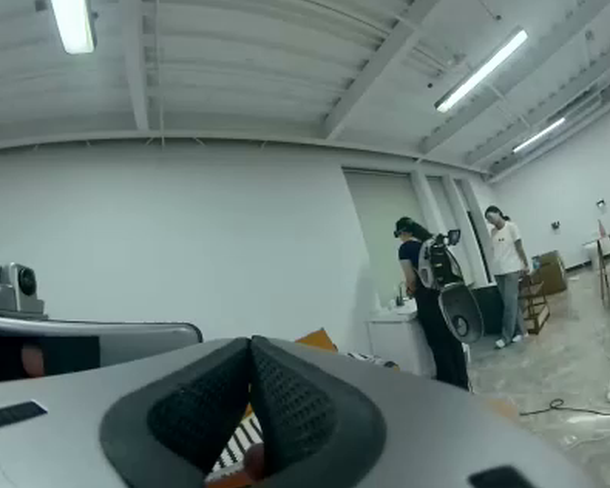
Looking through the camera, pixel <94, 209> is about 1.40 m away.
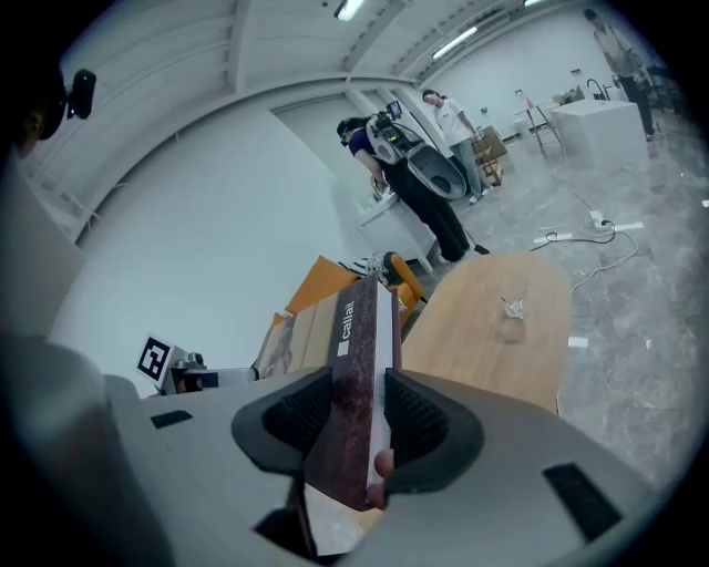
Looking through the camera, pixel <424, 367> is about 0.51 m away.
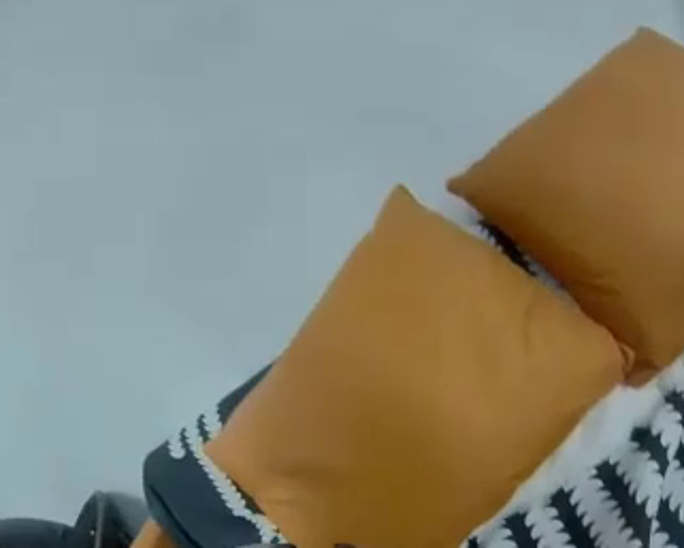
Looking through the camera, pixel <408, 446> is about 0.31 m away.
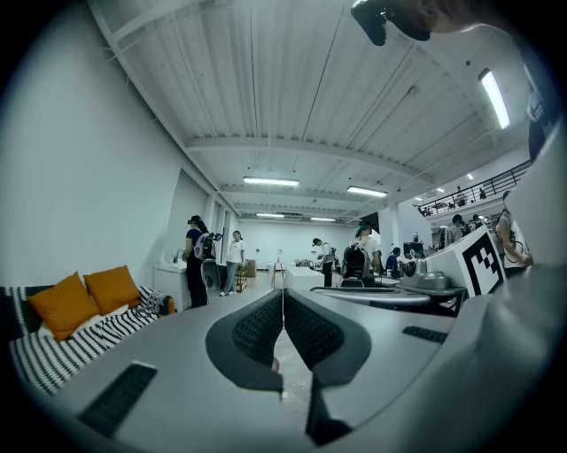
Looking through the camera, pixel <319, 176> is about 3.36 m away.
